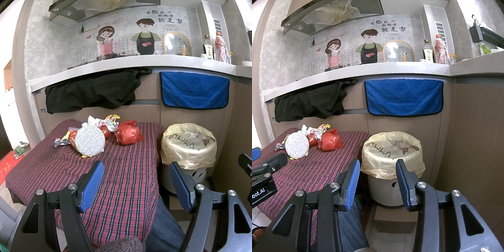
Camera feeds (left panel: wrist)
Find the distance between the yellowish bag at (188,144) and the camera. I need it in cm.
37.2 cm
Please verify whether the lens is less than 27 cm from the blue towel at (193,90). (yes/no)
no
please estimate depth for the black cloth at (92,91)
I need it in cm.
54.9 cm
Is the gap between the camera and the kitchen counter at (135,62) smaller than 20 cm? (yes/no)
no
